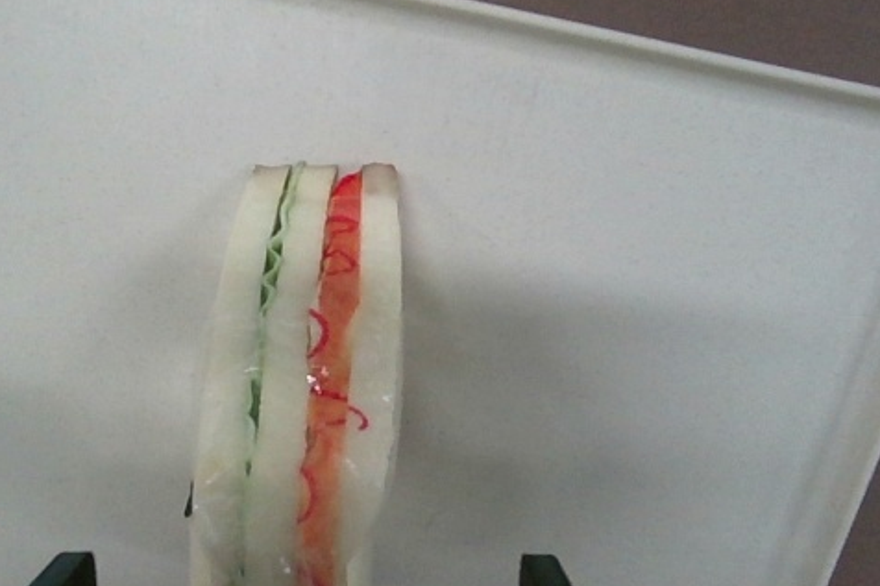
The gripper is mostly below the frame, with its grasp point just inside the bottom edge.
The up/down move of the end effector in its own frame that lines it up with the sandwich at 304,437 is 2.5 cm up.
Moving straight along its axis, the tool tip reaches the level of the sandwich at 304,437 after 1.8 cm.
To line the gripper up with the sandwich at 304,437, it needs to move 0.3 cm left.
